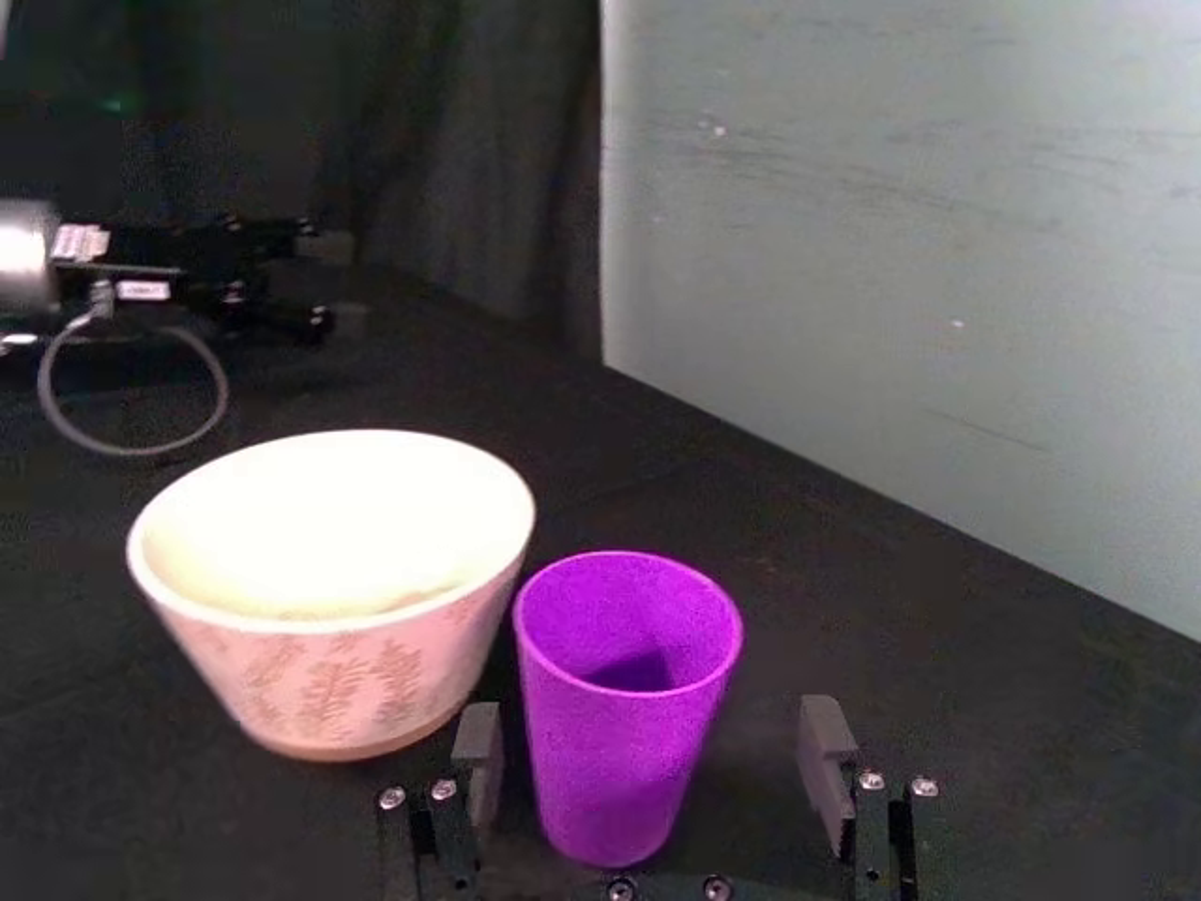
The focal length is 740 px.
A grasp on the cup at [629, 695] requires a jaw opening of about 6 centimeters.
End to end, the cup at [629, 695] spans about 9 centimeters.
